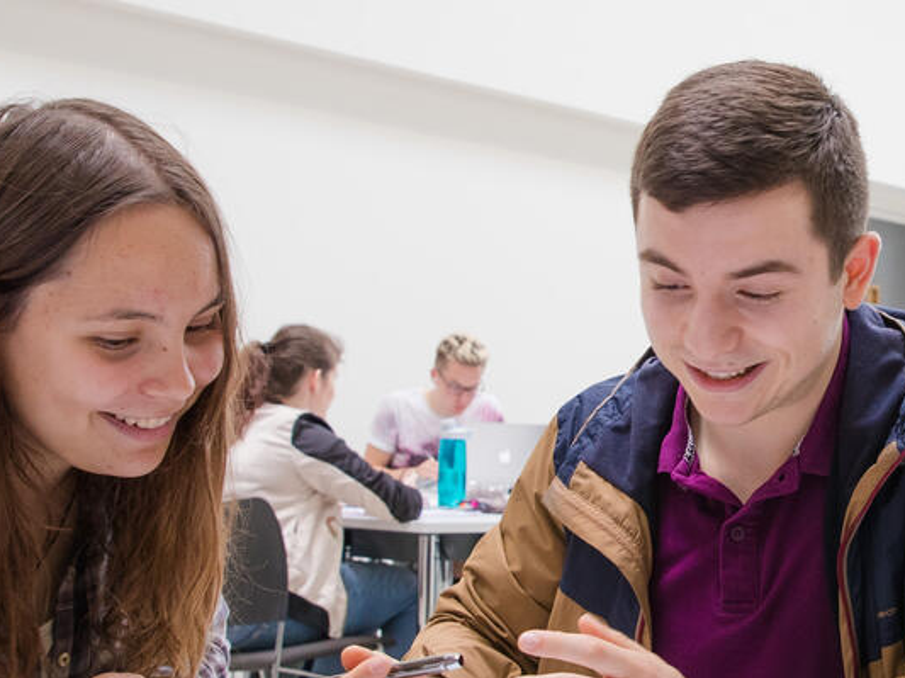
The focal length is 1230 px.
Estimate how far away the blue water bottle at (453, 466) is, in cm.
430.1
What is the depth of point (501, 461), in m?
4.430
